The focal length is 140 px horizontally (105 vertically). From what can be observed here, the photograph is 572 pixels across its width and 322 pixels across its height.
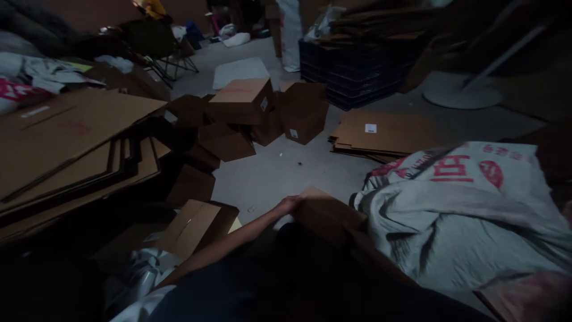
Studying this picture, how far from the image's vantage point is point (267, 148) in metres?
0.93

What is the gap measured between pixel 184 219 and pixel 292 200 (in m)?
0.42

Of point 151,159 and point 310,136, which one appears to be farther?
point 310,136

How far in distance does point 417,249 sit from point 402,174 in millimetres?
290

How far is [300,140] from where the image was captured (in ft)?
2.84

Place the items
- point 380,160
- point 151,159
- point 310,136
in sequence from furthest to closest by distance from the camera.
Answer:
point 310,136 > point 380,160 > point 151,159

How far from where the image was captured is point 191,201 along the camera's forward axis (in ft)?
1.86

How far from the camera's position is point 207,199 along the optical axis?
2.466ft

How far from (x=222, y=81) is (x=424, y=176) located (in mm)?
1307

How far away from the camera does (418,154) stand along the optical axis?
573mm

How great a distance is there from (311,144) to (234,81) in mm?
587

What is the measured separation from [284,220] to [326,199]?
0.29 m

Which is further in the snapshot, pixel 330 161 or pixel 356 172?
pixel 330 161

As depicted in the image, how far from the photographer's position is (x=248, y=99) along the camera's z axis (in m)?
0.56

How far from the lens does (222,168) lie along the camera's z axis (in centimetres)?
89.8

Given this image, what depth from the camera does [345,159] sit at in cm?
77.1

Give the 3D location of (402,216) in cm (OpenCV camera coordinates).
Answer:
(34.7, 21.2, 40.0)

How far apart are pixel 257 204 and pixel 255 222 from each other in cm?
33.5

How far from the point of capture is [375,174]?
59.7 cm

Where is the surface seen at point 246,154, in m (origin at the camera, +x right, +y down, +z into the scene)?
(-0.221, -0.052, 0.876)

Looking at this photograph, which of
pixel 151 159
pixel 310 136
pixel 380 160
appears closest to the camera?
pixel 151 159

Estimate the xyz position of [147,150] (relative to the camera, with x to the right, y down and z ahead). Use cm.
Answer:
(-48.3, -4.8, 50.1)

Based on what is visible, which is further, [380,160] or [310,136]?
[310,136]
